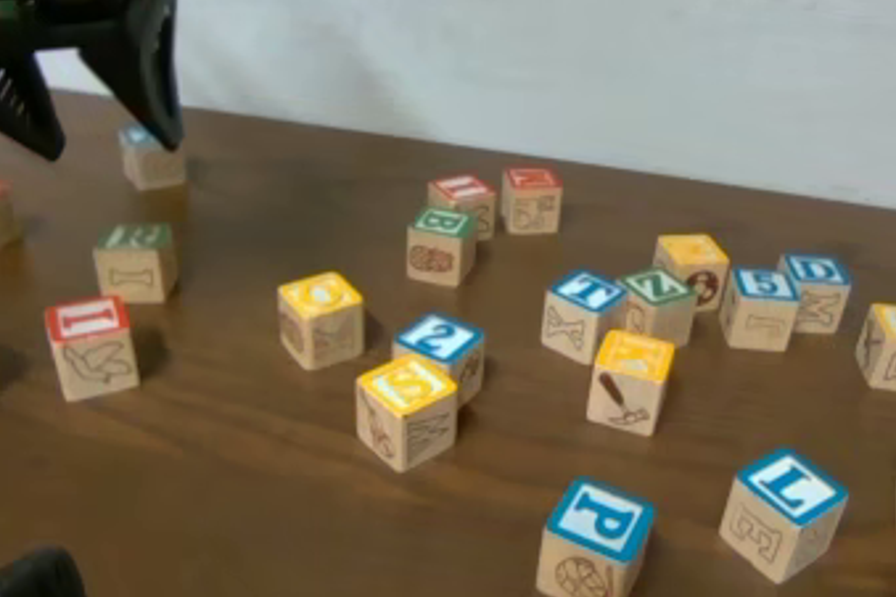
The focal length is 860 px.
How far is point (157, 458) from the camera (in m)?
0.337
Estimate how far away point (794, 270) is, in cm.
44.6
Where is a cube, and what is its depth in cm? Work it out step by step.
Pixel: (593, 545)
Opposite edges: (545, 527), (640, 567)
Size in pixels = sqrt((640 - 545)**2 + (567 - 527)**2) = 103 px
True size ~ 3.3 cm
Distance from the camera = focal length * true size / size in pixels = 860 * 3.3 / 103 = 27.6 cm
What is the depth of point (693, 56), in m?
0.570
